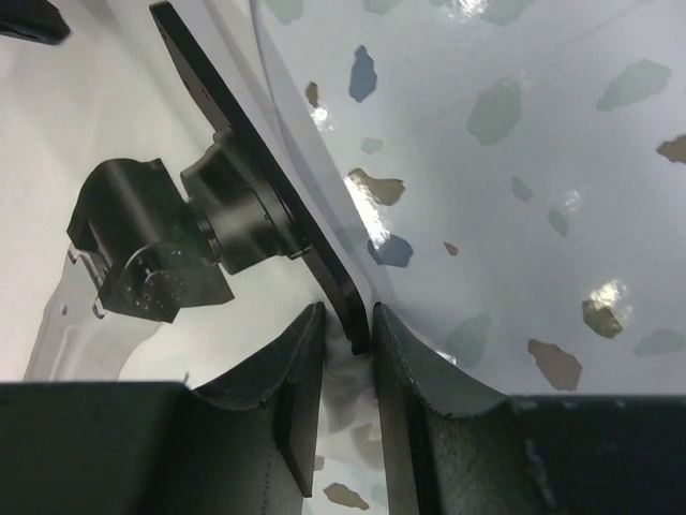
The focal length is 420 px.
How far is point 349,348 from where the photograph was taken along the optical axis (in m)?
0.15

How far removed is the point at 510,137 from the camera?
0.12 metres

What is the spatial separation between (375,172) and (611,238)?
0.07m

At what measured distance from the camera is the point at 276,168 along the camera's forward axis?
0.448 ft

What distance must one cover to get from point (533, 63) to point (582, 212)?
44 mm

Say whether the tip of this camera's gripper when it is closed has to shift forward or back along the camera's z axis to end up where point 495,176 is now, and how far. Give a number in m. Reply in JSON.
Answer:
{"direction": "back", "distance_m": 0.023}

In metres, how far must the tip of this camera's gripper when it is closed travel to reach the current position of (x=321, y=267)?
0.02

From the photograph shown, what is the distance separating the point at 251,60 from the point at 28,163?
4.28 inches

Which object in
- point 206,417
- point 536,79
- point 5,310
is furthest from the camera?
point 5,310

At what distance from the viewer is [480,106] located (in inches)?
4.83

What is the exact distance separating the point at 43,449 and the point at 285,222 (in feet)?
0.36

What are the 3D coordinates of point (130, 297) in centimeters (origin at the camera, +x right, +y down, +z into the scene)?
(-8.5, 1.3, 16.1)

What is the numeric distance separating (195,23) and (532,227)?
5.06 inches

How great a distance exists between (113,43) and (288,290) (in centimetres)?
10.7

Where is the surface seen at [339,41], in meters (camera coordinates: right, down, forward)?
(-0.004, -0.070, 0.131)

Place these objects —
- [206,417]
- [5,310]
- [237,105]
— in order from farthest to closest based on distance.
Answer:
[5,310] → [237,105] → [206,417]

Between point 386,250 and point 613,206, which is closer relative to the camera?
point 613,206

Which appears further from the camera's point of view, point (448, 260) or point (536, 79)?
point (448, 260)

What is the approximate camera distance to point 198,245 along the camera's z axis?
0.15m

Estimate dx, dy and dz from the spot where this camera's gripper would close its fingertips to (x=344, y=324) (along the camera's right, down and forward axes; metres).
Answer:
(-0.001, 0.003, -0.004)

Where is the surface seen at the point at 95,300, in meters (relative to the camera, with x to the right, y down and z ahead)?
(-0.103, 0.015, 0.168)

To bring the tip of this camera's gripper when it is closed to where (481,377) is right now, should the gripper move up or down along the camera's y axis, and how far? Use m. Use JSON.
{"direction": "down", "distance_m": 0.021}

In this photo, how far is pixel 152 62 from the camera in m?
0.14

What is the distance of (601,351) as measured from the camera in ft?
0.43

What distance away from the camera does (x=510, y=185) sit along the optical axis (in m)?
0.13

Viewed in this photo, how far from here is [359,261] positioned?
0.491 ft

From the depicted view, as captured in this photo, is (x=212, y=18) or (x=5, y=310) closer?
(x=212, y=18)
